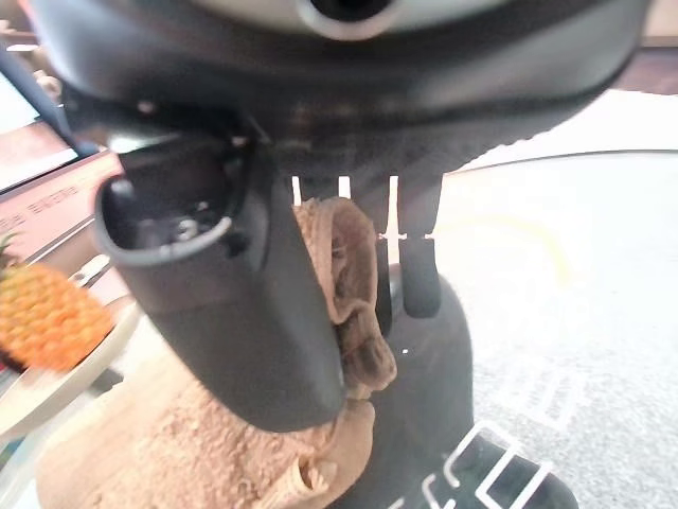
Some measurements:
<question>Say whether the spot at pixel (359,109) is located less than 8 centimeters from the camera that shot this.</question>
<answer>Yes</answer>
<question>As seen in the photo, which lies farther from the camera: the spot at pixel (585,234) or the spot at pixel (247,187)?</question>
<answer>The spot at pixel (585,234)</answer>
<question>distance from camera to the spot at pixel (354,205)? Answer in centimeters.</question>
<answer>9.0 centimeters</answer>
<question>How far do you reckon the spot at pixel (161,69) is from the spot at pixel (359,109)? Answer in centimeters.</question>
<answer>3.0 centimeters</answer>
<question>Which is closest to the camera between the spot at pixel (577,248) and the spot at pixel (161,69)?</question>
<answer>The spot at pixel (161,69)</answer>
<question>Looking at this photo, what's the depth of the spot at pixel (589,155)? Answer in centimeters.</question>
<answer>78.4 centimeters</answer>
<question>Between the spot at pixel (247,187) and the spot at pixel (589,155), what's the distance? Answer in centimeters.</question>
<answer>99.4 centimeters</answer>
